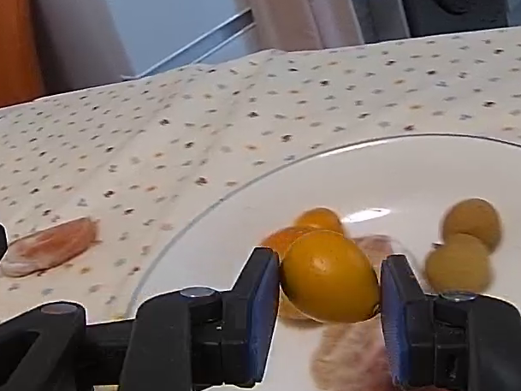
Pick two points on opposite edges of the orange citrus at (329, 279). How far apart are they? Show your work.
Real size ≈ 2.1 cm
Opposite edges: (325, 229), (334, 323)
Size in the image = sqrt((334 - 325)^2 + (323 - 229)^2) = 94 px
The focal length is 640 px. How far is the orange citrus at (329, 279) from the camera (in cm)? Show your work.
Distance from the camera = focal length * real size / size in the image = 640 * 2.1 / 94 = 14.3 cm
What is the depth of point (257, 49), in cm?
137.6
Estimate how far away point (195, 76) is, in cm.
61.3
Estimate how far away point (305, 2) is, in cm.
137.3
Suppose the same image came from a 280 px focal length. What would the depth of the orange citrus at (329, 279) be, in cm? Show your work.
Distance from the camera = focal length * real size / size in the image = 280 * 2.1 / 94 = 6.3 cm
